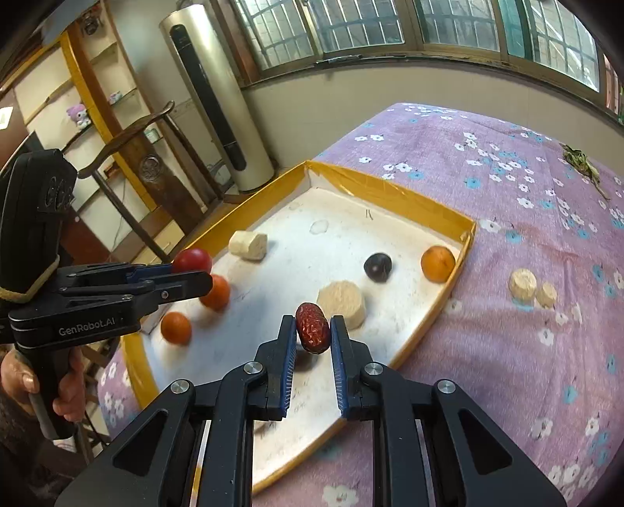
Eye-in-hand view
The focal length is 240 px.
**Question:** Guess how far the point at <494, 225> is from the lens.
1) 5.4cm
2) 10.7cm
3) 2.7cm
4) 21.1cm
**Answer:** 4) 21.1cm

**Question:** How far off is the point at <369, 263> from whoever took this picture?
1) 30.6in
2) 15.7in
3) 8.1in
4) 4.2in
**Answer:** 3) 8.1in

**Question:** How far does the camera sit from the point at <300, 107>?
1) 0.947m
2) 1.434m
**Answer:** 2) 1.434m

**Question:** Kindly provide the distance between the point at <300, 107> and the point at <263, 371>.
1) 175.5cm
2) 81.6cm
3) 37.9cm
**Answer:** 1) 175.5cm

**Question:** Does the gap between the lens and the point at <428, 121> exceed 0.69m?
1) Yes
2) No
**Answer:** 2) No

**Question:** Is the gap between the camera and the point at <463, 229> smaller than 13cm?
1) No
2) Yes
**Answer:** 1) No

